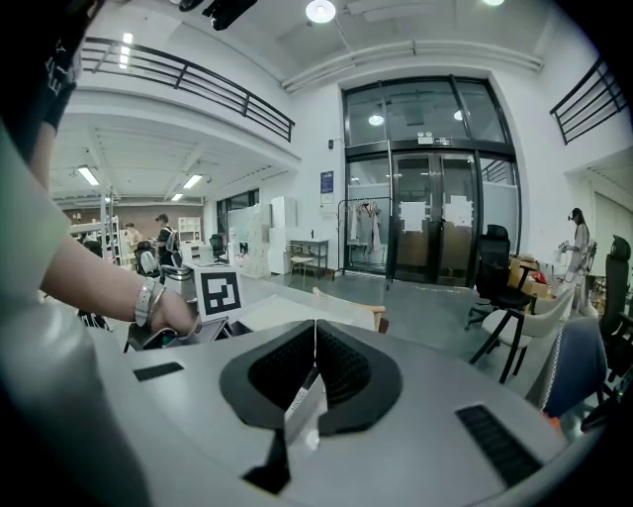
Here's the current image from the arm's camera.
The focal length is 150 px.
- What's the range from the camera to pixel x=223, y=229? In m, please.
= 5.09
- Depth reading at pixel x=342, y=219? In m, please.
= 2.94
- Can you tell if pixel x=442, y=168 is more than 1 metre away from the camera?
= yes
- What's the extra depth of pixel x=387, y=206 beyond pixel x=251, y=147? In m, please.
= 0.58
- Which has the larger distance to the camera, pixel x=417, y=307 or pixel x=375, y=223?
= pixel x=375, y=223
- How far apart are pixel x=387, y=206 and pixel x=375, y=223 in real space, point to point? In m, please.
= 0.70
